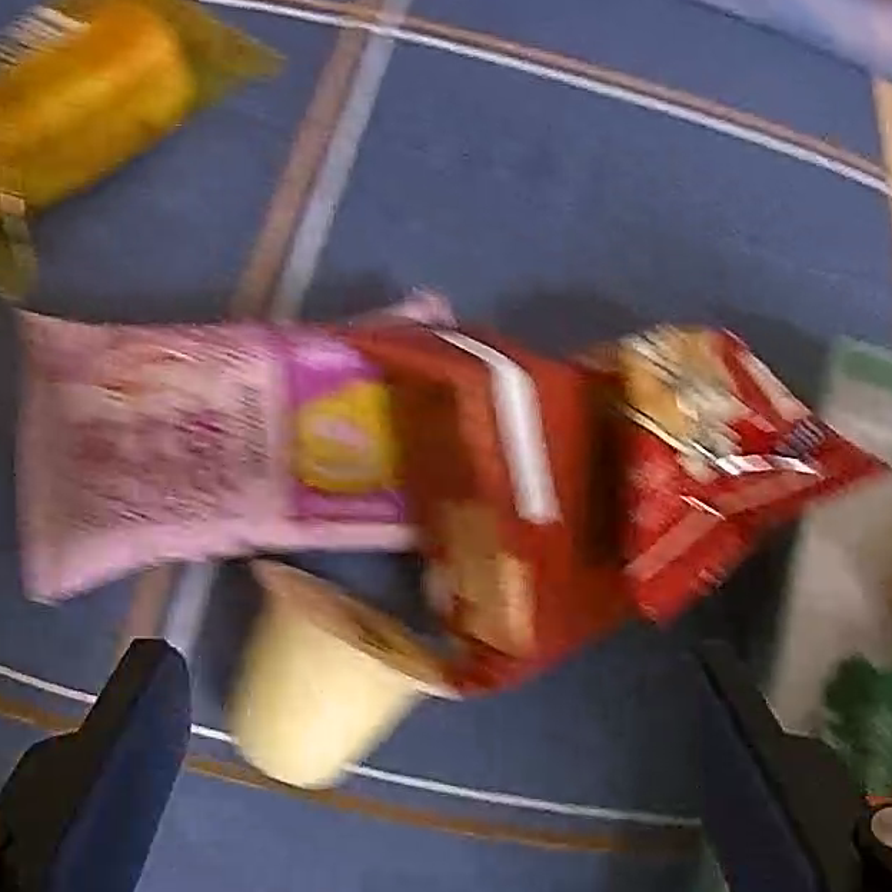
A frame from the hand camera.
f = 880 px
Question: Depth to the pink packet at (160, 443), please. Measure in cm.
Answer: Somewhere near 17.5 cm.

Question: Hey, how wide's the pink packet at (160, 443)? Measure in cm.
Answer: The pink packet at (160, 443): about 5.0 cm.

